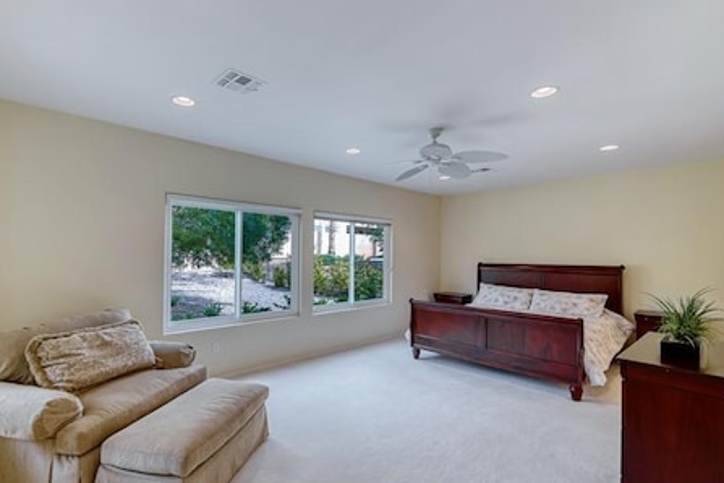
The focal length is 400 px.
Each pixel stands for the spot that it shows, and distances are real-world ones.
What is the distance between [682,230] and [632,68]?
359 centimetres

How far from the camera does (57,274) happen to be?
3.02 m

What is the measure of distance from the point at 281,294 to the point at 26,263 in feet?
8.55

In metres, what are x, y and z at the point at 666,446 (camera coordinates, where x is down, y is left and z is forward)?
(0.91, -1.33, 1.83)

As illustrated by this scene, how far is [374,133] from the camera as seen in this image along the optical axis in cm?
376

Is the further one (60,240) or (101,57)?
(60,240)

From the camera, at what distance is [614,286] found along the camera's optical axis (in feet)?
18.2

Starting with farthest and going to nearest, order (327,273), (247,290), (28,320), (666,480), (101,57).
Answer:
(327,273)
(247,290)
(28,320)
(101,57)
(666,480)

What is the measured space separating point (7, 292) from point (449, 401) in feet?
12.3

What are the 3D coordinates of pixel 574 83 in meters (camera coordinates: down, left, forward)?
(-1.02, -1.36, 2.75)

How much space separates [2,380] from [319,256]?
366 cm

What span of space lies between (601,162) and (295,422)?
4.54 metres

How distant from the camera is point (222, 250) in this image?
4.33m

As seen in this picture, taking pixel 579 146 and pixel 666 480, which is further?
pixel 579 146

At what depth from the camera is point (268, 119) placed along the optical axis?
3321mm

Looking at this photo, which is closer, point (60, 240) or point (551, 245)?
point (60, 240)

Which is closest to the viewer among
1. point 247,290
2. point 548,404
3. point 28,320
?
point 28,320

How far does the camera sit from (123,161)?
345 cm

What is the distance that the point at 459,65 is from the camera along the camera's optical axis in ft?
8.07

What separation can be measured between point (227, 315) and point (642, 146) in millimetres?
4711

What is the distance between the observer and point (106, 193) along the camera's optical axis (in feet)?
10.9

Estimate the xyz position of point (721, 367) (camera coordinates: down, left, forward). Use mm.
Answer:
(563, -1578, 1870)

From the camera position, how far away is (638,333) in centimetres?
522
